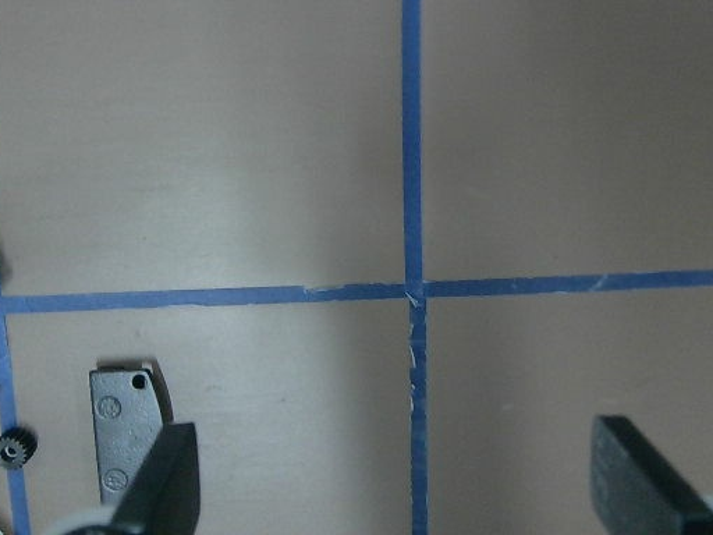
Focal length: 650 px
[request] My fingers need to get to the small gear. Left or right, up or down, forward or back, by how much each? Tell me briefly.
[reply] Looks like 20.0 cm left, 10.7 cm down and 19.9 cm forward.
